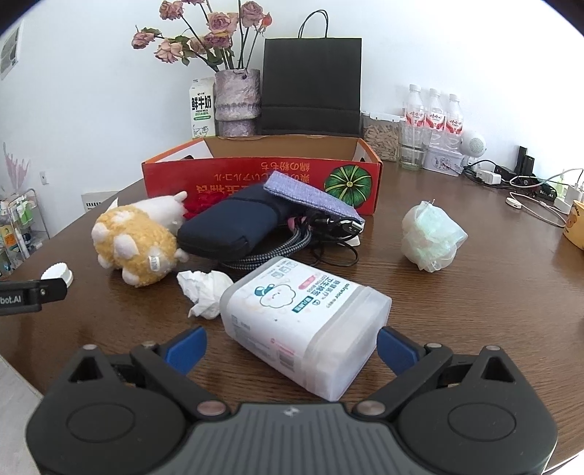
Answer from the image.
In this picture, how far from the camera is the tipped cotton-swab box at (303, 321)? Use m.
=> 0.134 m
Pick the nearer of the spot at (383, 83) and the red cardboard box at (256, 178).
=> the red cardboard box at (256, 178)
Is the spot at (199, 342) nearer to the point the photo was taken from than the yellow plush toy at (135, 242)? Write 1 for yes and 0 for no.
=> 1
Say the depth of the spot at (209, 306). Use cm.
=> 18.7 cm
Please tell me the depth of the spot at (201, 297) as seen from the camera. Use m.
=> 0.187 m
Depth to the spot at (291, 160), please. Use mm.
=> 313 mm
